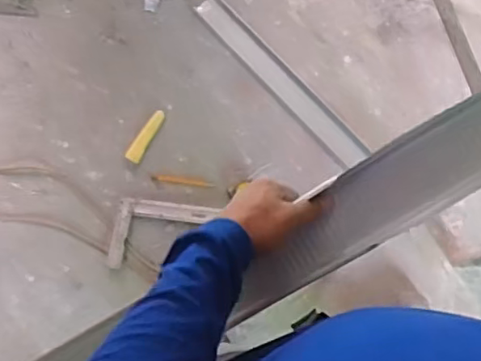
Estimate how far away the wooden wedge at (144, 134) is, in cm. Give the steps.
Opposite edges: (161, 109), (130, 163)
True size: about 14.6 cm
Size in the image = sqrt((161 - 130)^2 + (163 - 109)^2) = 62 px
Focal length: about 590 px
Depth = focal length * true size / size in the image = 590 * 14.6 / 62 = 138.9 cm
